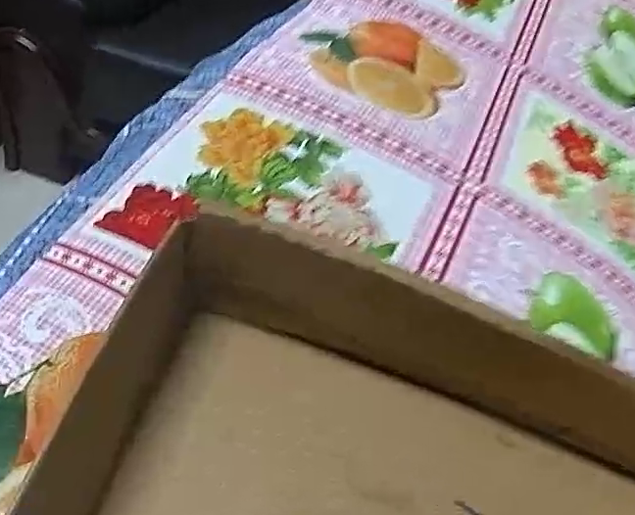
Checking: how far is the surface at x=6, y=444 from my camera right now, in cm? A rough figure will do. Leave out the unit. 14
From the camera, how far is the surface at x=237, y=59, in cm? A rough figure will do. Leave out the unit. 28
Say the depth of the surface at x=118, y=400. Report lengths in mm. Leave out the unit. 137
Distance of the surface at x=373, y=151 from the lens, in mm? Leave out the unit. 250
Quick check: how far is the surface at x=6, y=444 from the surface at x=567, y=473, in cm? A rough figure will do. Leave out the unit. 17
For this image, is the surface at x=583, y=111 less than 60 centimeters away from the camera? Yes.
